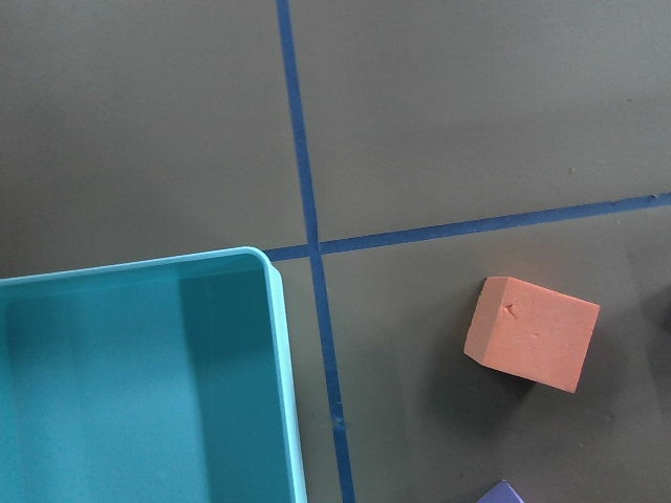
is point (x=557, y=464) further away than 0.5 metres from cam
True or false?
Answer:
False.
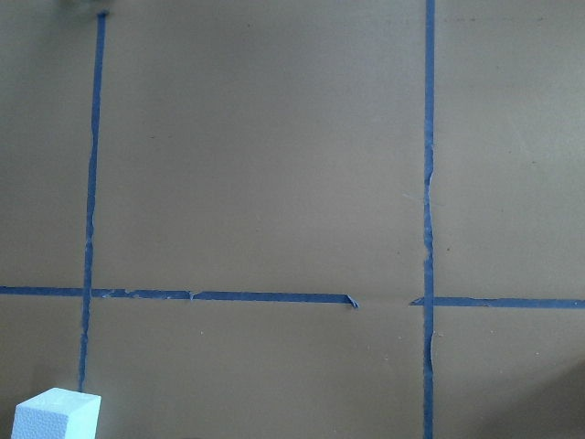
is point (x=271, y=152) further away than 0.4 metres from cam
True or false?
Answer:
True.
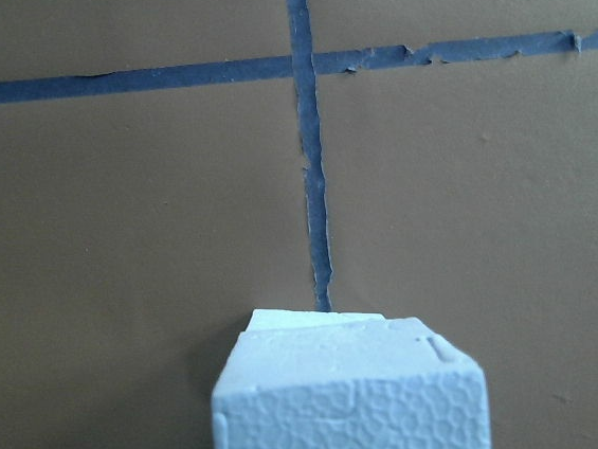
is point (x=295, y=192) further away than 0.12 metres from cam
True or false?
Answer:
True.
